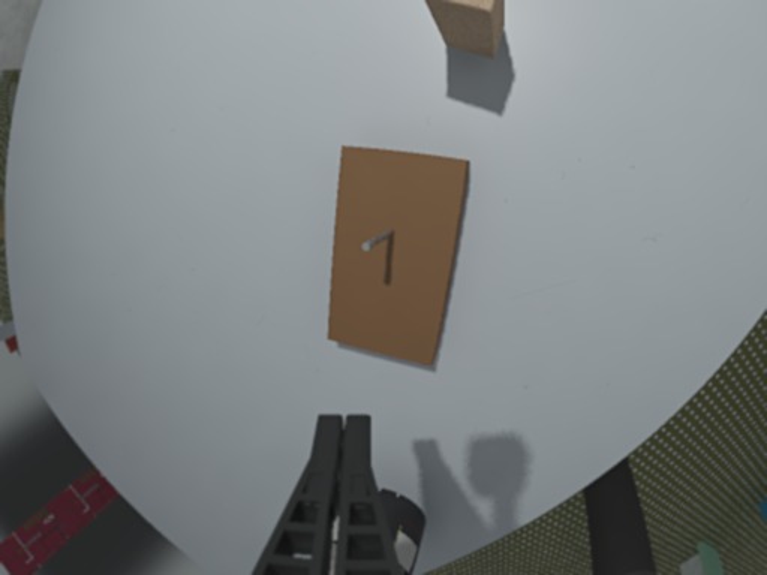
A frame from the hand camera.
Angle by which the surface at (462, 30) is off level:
90 deg
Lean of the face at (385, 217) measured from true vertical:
90 deg
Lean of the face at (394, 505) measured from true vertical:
2 deg
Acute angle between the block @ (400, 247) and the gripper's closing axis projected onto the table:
83 deg
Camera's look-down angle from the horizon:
65 deg
